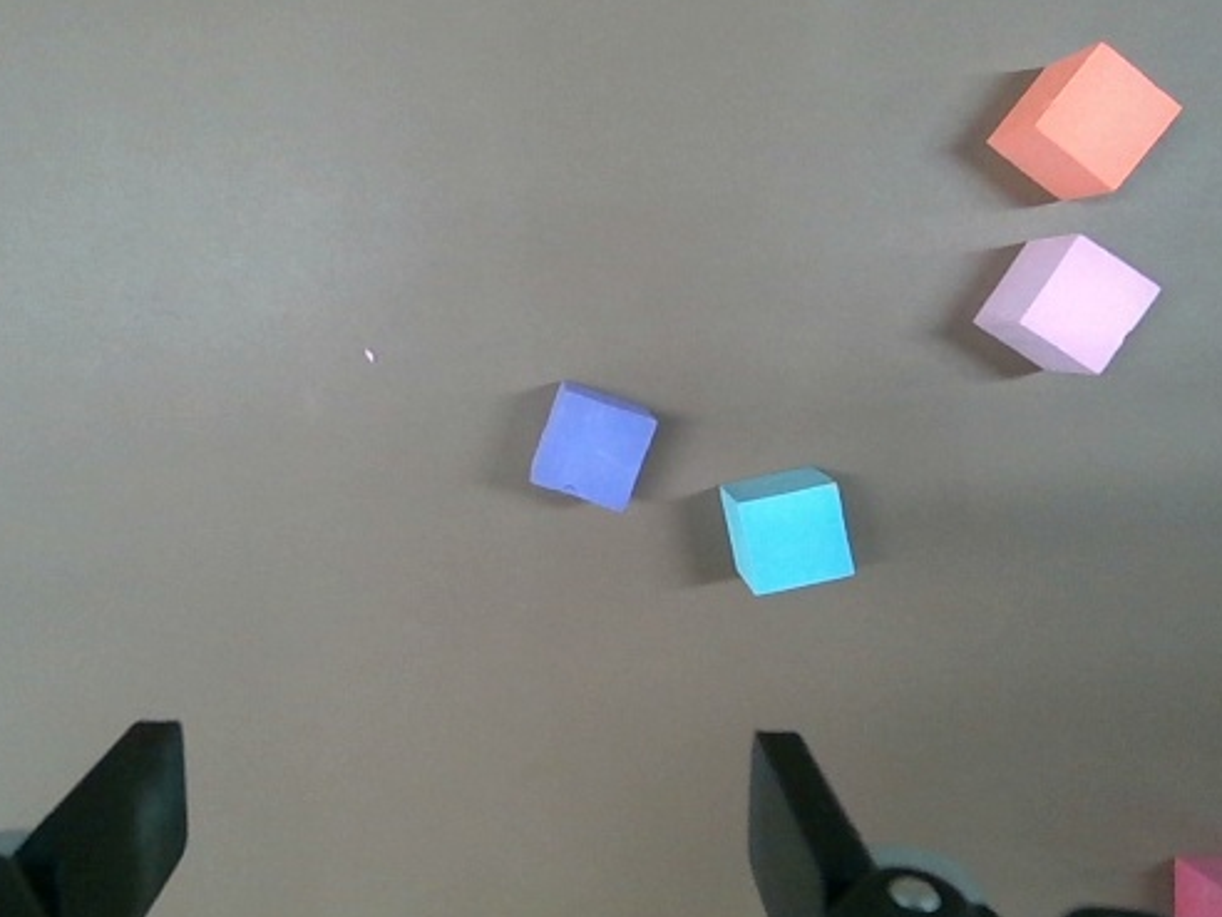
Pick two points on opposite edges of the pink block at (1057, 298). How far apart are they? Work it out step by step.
True size ≈ 7.6 cm
Edge pixels: (1012, 268), (1121, 342)
Size in pixels = sqrt((1121 - 1012)^2 + (342 - 268)^2) = 132 px
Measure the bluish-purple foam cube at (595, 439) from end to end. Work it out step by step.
True size ≈ 6.2 cm
Edge pixels: (577, 496), (610, 397)
Size in pixels = sqrt((610 - 577)^2 + (496 - 397)^2) = 104 px
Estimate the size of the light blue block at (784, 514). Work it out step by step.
True size ≈ 7.3 cm
Edge pixels: (776, 472), (798, 587)
Size in pixels = sqrt((798 - 776)^2 + (587 - 472)^2) = 117 px
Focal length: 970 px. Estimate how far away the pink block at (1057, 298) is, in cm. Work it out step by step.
Distance = focal length * true size / size in pixels = 970 * 7.6 / 132 = 55.8 cm
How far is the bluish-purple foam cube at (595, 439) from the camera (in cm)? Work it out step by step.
Distance = focal length * true size / size in pixels = 970 * 6.2 / 104 = 57.8 cm
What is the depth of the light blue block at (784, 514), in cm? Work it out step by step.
Distance = focal length * true size / size in pixels = 970 * 7.3 / 117 = 60.5 cm
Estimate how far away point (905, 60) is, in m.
0.61
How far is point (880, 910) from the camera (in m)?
0.10
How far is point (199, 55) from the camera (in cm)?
60.6
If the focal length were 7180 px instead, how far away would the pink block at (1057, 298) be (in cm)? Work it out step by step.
Distance = focal length * true size / size in pixels = 7180 * 7.6 / 132 = 413.4 cm
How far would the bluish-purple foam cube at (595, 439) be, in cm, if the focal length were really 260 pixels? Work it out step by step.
Distance = focal length * true size / size in pixels = 260 * 6.2 / 104 = 15.5 cm
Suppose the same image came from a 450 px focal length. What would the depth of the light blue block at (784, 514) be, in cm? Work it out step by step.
Distance = focal length * true size / size in pixels = 450 * 7.3 / 117 = 28.1 cm
